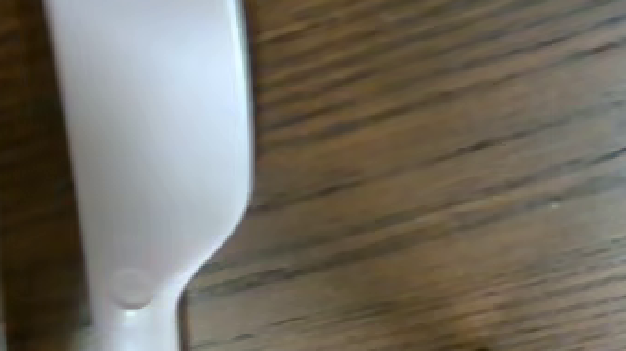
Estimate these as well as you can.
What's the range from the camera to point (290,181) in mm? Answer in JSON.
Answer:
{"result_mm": 82}
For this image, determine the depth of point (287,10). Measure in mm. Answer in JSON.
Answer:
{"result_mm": 72}
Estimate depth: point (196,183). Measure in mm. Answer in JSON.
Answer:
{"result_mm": 79}
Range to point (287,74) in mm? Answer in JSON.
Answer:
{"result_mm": 75}
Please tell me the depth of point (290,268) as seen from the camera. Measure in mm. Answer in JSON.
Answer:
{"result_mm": 88}
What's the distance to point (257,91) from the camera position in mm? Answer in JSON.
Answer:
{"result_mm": 76}
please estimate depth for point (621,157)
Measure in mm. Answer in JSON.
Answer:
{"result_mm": 83}
